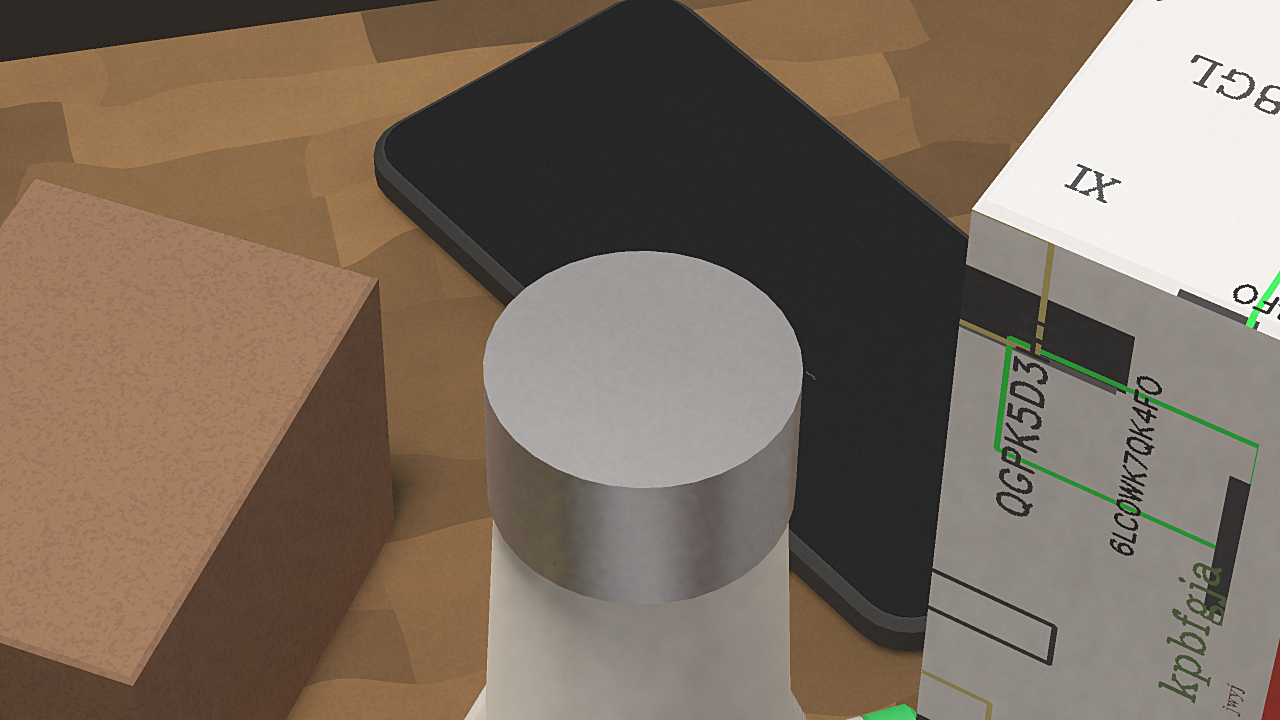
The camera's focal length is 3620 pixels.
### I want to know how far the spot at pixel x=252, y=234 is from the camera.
67.2 cm

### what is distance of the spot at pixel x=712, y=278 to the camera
34.7 cm

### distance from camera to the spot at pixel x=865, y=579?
60.8 cm

